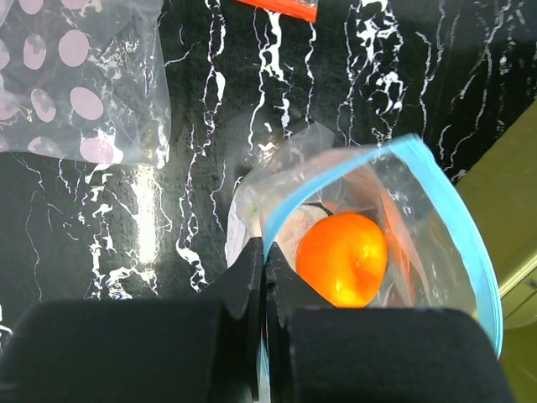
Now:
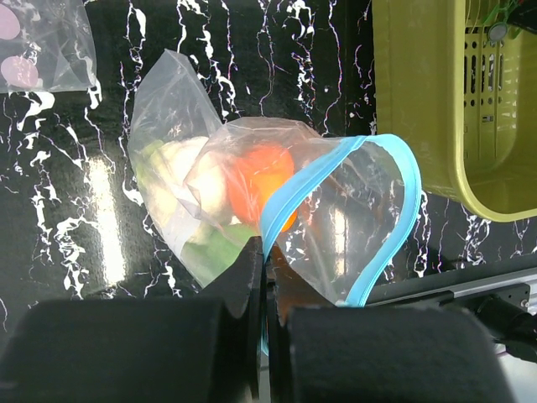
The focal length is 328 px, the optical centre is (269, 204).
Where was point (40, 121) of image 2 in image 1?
[107, 176]
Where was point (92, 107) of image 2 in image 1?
[158, 166]
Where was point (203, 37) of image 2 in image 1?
[281, 105]
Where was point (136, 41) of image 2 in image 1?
[211, 105]
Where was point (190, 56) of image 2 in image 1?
[264, 124]
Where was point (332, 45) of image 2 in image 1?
[418, 123]
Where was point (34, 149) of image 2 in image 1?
[98, 201]
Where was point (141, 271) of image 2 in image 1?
hidden
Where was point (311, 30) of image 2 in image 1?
[399, 106]
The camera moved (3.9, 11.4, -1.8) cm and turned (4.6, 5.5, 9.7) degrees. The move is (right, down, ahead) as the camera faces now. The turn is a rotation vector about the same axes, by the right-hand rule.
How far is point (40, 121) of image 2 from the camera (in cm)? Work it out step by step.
Match in image 1: (107, 176)
Lens distortion: small
Corrected for the turn = (107, 176) rotated by (-4.6, -5.5, -9.7) degrees = (66, 233)
Shift in y = 233 - 121 = 112 px
Pixels from centre = 233 - 204 = 29 px
Depth = (focal length * move down - pixels from centre * move ahead) / shift = (328 * 11.4 - 29 * (-1.8)) / 112 = (3739.2 - (-52.2)) / 112 = 3791.4 / 112 = 33.9 cm
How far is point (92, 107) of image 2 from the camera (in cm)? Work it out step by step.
Match in image 1: (158, 166)
Lens distortion: small
Corrected for the turn = (158, 166) rotated by (-4.6, -5.5, -9.7) degrees = (119, 214)
Shift in y = 214 - 107 = 107 px
Pixels from centre = 214 - 204 = 10 px
Depth = (focal length * move down - pixels from centre * move ahead) / shift = (328 * 11.4 - 10 * (-1.8)) / 107 = (3739.2 - (-18)) / 107 = 3757.2 / 107 = 35.1 cm
